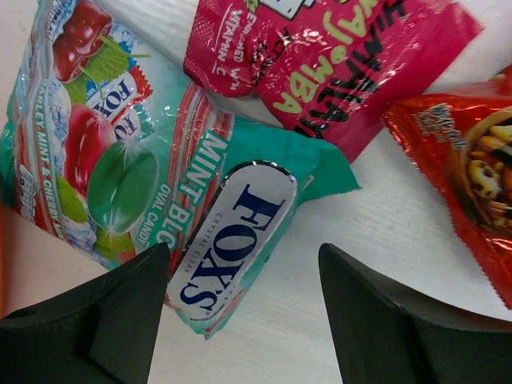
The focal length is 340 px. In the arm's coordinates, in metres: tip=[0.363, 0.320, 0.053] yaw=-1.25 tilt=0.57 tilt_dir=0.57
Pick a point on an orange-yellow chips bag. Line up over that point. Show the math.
Orange-yellow chips bag: pixel (455, 133)
Spot straight below the gripper: (246, 243)
Error right in the picture ≈ 0.080 m
Error up in the picture ≈ 0.053 m
Picture right, in the arm's axes = (cos(yaw), sin(yaw)) = (cos(-1.25), sin(-1.25)) = (0.315, -0.949)
Picture up, in the arm's axes = (-sin(yaw), cos(yaw)) = (0.949, 0.315)
Move = error right · picture right + error up · picture up = 0.080 · (0.315, -0.949) + 0.053 · (0.949, 0.315) = (0.075, -0.059) m
Goal = tip + move = (0.363, 0.320) + (0.075, -0.059) = (0.438, 0.261) m
Distance to move = √(0.075² + (-0.059)²) = 0.095 m
Already lined up (within 0.02 m)? 0.095 ≥ 0.02, so no
